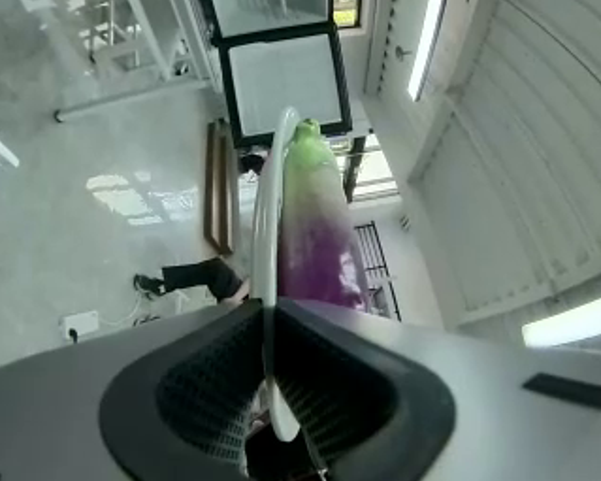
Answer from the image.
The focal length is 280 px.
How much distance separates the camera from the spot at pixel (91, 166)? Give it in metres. 1.199 metres
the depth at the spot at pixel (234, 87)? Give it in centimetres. 90.7 centimetres
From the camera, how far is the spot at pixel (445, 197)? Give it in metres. 3.424 metres
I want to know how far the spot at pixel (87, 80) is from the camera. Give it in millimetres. 1088 millimetres
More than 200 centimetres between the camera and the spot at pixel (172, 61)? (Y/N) N
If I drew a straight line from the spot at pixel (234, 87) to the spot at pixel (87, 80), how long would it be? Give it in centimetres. 94.8 centimetres
